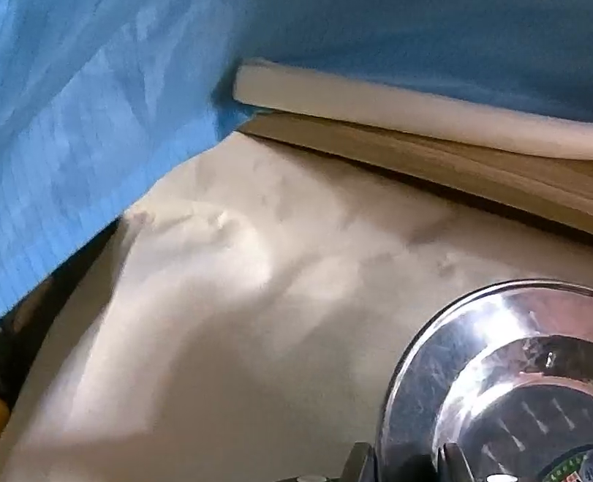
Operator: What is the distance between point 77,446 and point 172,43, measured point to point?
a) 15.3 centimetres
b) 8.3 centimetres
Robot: a
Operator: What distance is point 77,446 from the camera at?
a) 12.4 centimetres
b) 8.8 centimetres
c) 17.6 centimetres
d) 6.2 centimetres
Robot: c
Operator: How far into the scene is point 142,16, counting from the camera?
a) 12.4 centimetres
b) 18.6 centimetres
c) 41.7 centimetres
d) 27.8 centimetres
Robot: b
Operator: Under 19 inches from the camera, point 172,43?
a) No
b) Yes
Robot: b
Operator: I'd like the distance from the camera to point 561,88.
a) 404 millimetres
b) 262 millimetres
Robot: b
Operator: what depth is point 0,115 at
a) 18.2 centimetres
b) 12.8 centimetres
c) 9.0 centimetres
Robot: b
